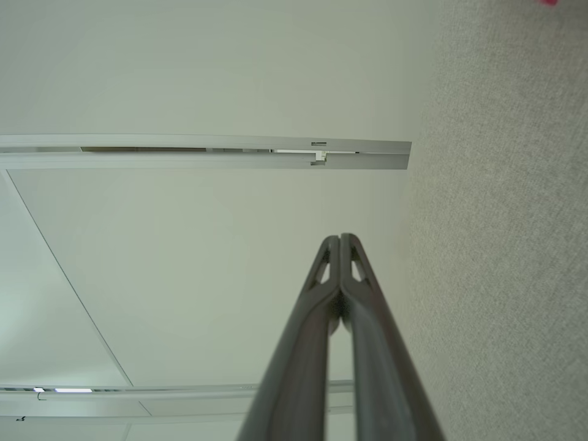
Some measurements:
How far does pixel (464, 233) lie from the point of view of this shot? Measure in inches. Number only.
9.2

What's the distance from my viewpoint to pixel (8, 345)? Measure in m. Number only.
1.213

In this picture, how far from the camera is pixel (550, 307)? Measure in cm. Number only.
14.9

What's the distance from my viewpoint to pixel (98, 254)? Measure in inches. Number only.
37.7

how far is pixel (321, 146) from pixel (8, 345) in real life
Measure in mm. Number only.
1401

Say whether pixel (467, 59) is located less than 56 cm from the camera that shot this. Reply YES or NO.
YES.

